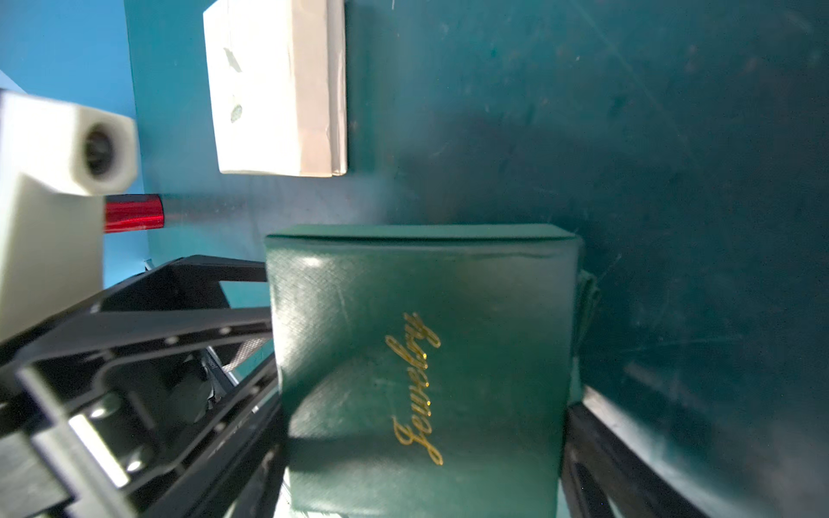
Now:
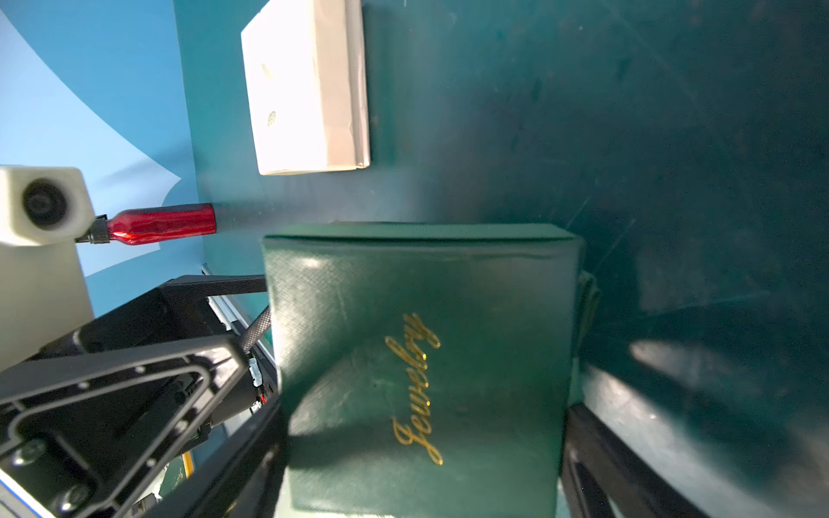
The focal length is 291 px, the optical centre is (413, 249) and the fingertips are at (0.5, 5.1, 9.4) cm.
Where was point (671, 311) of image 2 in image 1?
[652, 347]
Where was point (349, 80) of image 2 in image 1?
[328, 80]
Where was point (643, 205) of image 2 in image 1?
[629, 242]
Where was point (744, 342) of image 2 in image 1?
[718, 381]
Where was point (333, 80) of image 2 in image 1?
[310, 79]
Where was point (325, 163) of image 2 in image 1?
[298, 168]
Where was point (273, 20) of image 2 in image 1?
[243, 5]
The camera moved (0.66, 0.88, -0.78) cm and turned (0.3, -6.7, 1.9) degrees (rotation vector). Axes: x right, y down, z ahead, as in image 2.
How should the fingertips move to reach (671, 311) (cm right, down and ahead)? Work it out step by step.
Match in image 1: (652, 347)
Lens distortion: small
Corrected for the turn = (652, 347) rotated by (-0.3, 6.7, -1.9) degrees = (720, 351)
Disparity in x = 720 − 671 = 49 px
Pixels from centre = 720 − 413 = 307 px
Depth = (focal length × move right − pixels from centre × move ahead) / disparity = (291 × 0.66 − 307 × (-0.78)) / 49 = (192.06 − (-239.46)) / 49 = 431.52 / 49 = 8.8 cm
Right of the camera = (x − centre x) × depth / focal length = (671 − 413) × 8.8 / 291 = 7.8 cm
Down from the camera = (y − centre y) × depth / focal length = (311 − 249) × 8.8 / 291 = 1.9 cm
Offset = (right, down, depth) − fingertips = (7.8, 1.9, 8.8) − (0.5, 5.1, 9.4) = (7.3, -3.2, -0.6) cm
If I closed now, would that point be between the fingertips? no
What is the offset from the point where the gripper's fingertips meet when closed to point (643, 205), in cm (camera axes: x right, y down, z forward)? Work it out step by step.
Match in image 1: (629, 242)
Lens distortion: small
Corrected for the turn = (629, 242) rotated by (-0.3, 6.7, -1.9) degrees = (687, 234)
Disparity in x = 687 − 643 = 44 px
Pixels from centre = 687 − 413 = 274 px
Depth = (focal length × move right − pixels from centre × move ahead) / disparity = (291 × 0.66 − 274 × (-0.78)) / 44 = (192.06 − (-213.72)) / 44 = 405.78 / 44 = 9.2 cm
Right of the camera = (x − centre x) × depth / focal length = (643 − 413) × 9.2 / 291 = 7.3 cm
Down from the camera = (y − centre y) × depth / focal length = (205 − 249) × 9.2 / 291 = -1.4 cm
Offset = (right, down, depth) − fingertips = (7.3, -1.4, 9.2) − (0.5, 5.1, 9.4) = (6.8, -6.5, -0.2) cm
If I closed now, would that point be between the fingertips? no
